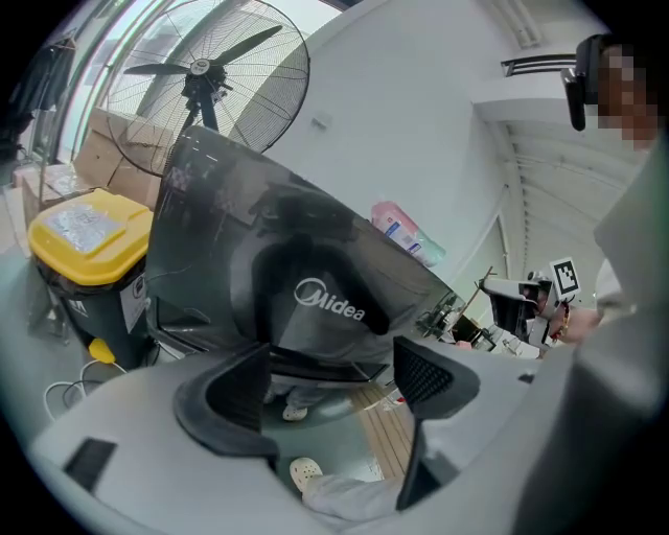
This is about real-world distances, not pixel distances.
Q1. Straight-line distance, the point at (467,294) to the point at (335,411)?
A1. about 249.6 cm

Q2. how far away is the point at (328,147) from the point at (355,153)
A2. about 16.0 cm

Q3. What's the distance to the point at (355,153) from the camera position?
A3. about 78.3 cm

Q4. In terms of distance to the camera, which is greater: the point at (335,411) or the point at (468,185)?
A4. the point at (468,185)

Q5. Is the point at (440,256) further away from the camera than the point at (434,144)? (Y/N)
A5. N

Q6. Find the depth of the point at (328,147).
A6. about 74.1 cm

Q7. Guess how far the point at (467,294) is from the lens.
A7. about 186.9 cm

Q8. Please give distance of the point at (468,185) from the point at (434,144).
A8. about 59.9 cm

